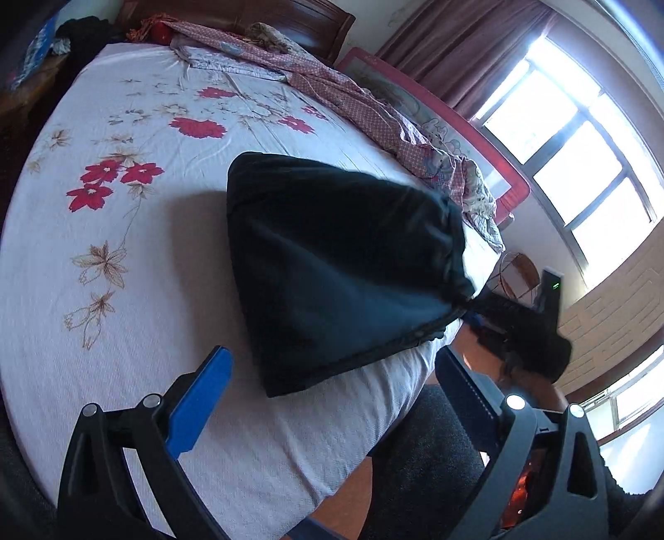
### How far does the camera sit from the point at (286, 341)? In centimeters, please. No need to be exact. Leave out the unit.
18

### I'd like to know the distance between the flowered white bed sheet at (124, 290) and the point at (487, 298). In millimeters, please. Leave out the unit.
351

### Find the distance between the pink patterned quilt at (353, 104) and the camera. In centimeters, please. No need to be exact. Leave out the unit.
86

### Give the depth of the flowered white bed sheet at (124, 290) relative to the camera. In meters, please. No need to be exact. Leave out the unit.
0.16

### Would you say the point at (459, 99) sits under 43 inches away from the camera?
no

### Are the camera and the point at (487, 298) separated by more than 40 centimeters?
no

